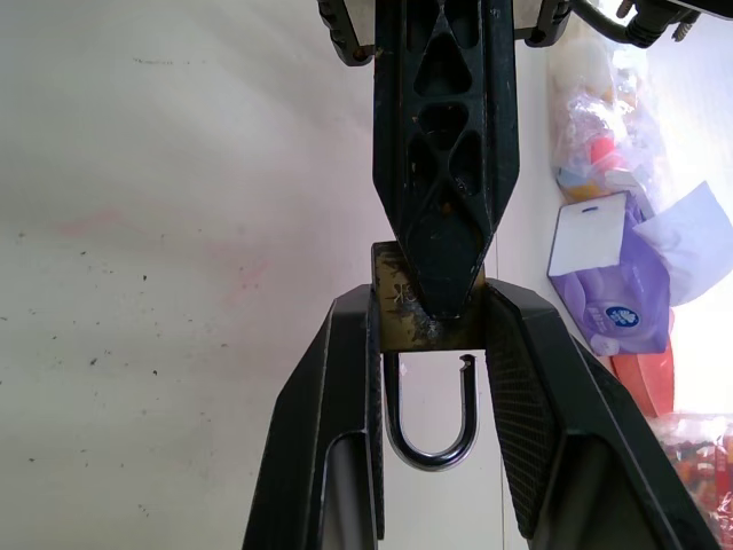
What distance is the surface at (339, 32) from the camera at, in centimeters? Somewhere near 11.7 cm.
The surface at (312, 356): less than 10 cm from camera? yes
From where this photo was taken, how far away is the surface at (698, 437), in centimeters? Approximately 43.0 cm.
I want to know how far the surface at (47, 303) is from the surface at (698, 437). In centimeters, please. Somewhere around 53.4 cm.
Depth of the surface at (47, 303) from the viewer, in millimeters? It's 124 mm away.
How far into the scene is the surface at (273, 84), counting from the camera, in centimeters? It's about 20.5 cm away.
